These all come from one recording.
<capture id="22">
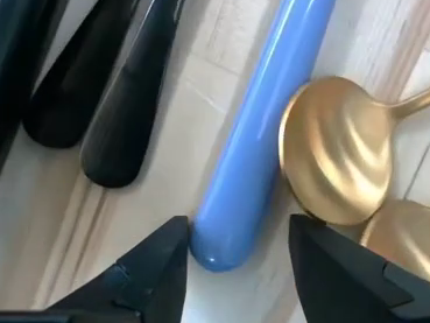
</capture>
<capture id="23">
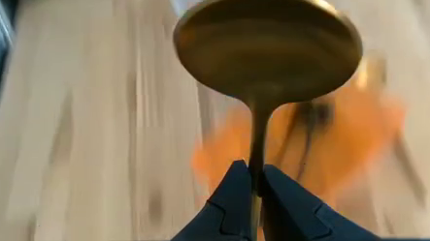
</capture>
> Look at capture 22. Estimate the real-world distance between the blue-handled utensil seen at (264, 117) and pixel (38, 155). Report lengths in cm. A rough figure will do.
6
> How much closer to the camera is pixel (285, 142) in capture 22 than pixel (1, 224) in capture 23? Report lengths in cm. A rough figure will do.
31
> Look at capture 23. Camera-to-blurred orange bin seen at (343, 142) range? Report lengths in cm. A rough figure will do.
35
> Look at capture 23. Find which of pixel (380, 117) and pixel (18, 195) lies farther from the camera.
pixel (18, 195)
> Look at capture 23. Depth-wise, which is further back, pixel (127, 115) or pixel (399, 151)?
pixel (127, 115)
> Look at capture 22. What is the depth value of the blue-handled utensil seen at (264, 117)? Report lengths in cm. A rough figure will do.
10
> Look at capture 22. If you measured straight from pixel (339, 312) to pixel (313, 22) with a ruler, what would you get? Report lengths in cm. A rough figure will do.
7
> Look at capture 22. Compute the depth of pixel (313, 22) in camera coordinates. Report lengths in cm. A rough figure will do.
10
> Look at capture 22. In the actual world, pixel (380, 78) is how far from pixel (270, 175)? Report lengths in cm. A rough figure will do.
4
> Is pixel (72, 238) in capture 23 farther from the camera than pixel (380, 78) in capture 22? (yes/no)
Yes.
